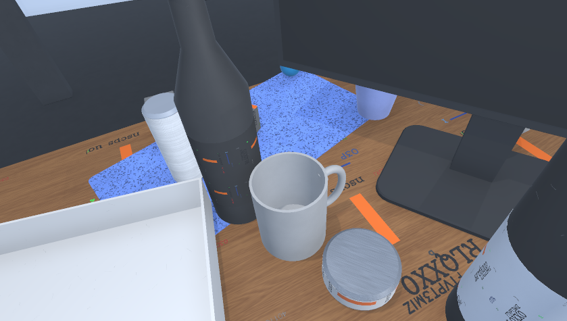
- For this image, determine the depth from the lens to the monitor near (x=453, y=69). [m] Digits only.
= 0.363
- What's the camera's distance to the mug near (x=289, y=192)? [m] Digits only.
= 0.430
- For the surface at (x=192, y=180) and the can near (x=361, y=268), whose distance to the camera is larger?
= surface at (x=192, y=180)
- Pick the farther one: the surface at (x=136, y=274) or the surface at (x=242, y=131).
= surface at (x=136, y=274)
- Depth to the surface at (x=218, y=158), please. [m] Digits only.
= 0.344
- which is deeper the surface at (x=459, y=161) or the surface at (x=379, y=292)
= surface at (x=459, y=161)
